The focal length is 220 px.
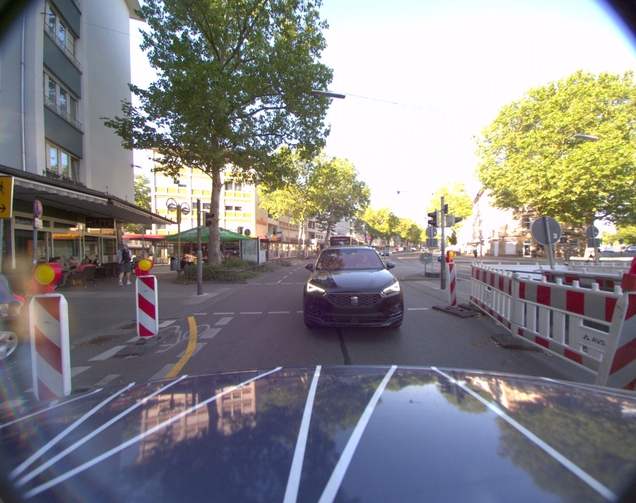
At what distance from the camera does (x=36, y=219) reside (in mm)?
5456

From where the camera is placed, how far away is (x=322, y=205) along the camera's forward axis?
30369mm

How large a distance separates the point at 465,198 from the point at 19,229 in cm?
6295

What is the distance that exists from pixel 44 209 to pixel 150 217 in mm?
4034

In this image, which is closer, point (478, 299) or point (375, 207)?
point (478, 299)

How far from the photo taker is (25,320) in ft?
6.60

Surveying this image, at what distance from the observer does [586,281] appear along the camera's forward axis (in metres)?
4.90

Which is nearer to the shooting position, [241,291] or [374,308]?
[374,308]

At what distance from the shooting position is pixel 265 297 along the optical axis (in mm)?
8037

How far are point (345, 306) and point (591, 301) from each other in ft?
12.2

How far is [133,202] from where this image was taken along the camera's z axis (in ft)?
52.7

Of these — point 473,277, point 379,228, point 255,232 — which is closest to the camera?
point 473,277

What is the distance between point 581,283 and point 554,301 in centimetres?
373

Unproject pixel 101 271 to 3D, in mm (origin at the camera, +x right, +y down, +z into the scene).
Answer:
(-11706, 956, 12012)

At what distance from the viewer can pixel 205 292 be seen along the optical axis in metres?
8.96

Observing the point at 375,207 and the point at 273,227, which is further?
the point at 375,207

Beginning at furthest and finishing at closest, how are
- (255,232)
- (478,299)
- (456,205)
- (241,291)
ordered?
(456,205) > (255,232) > (241,291) > (478,299)

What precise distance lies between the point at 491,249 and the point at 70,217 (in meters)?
57.3

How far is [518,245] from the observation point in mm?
39810

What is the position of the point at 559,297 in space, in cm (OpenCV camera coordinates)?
(292, 52, 271)

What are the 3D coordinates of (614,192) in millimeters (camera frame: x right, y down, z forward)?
(34547, -7196, 26178)

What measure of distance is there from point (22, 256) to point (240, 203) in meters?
24.1

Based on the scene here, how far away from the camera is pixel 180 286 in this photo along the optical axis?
406 inches
